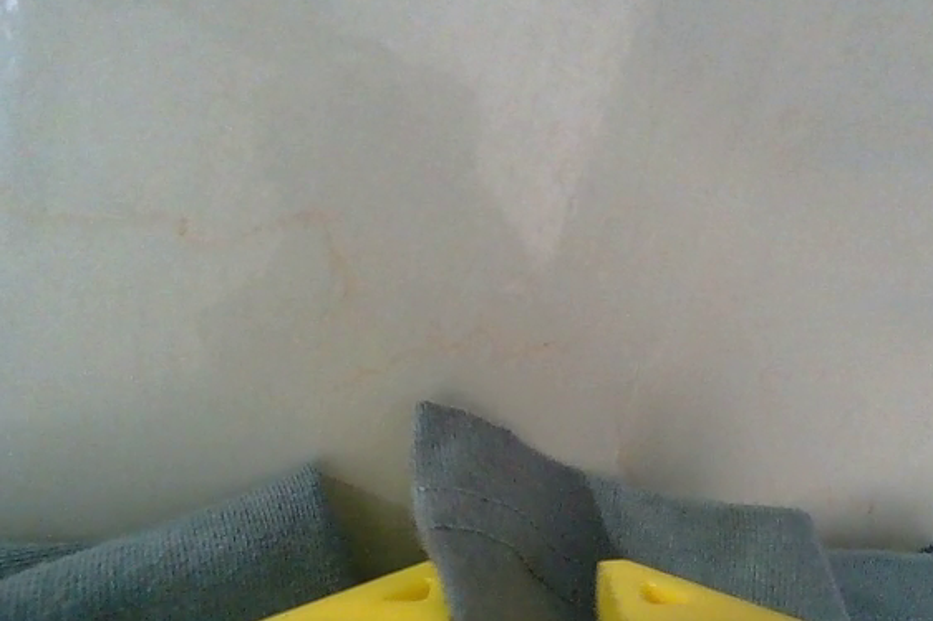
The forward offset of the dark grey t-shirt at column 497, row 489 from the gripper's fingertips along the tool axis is 8 millimetres.
